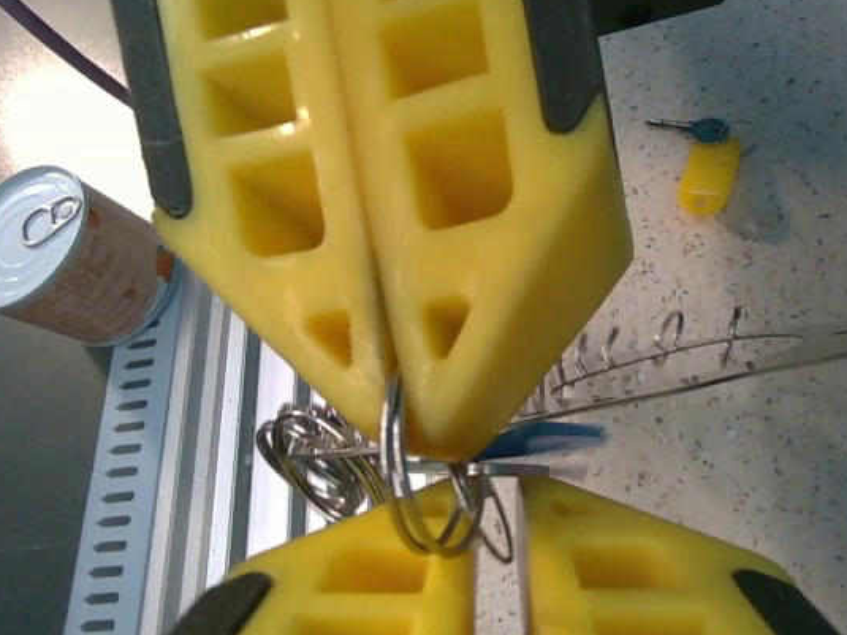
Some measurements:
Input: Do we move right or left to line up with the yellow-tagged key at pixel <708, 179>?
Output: right
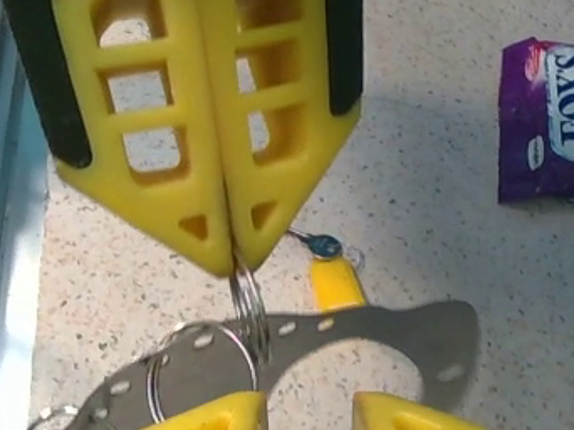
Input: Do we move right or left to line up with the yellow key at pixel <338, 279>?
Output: right
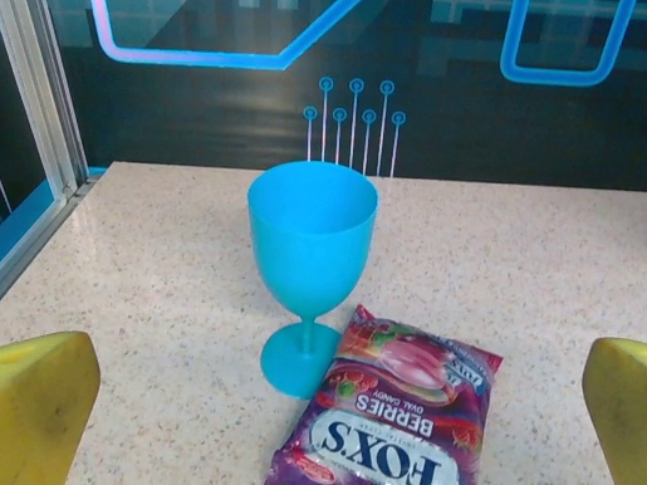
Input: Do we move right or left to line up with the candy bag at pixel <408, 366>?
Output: right
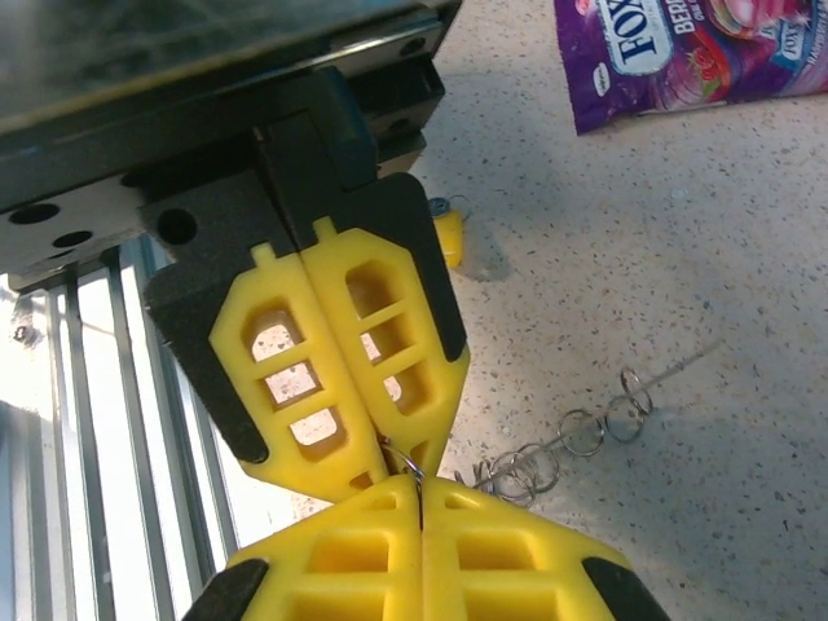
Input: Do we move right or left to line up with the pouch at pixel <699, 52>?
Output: right
